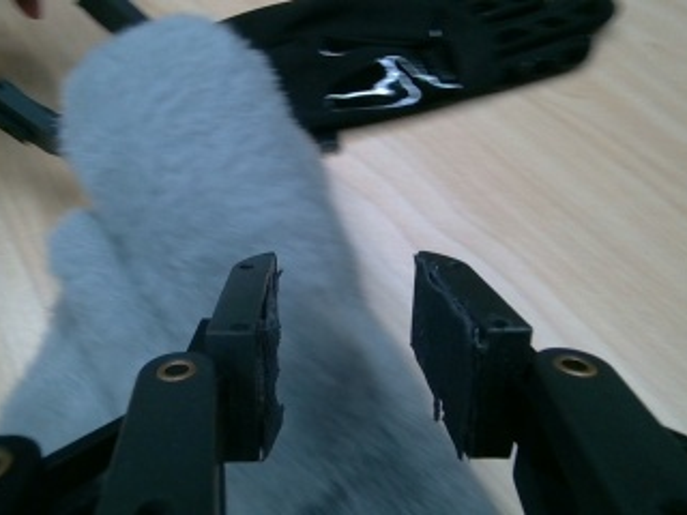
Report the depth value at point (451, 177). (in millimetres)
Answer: 224
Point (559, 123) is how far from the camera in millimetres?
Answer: 241
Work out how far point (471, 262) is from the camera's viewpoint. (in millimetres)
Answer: 203
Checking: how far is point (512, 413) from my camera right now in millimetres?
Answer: 76
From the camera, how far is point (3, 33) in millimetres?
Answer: 261
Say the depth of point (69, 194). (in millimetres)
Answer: 211
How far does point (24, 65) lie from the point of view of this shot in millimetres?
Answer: 250
